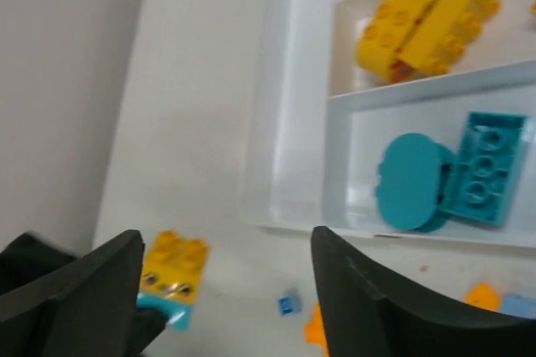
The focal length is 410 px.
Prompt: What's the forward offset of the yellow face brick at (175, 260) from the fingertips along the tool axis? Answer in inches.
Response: 1.0 in

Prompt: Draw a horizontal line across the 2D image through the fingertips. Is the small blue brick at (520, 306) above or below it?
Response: Below

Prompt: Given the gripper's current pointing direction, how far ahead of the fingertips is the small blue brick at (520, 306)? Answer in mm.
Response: 9 mm

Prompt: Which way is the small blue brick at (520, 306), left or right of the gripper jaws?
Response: Right

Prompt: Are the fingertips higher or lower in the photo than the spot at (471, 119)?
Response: Lower

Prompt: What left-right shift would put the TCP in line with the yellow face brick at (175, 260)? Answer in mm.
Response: Left by 29 mm

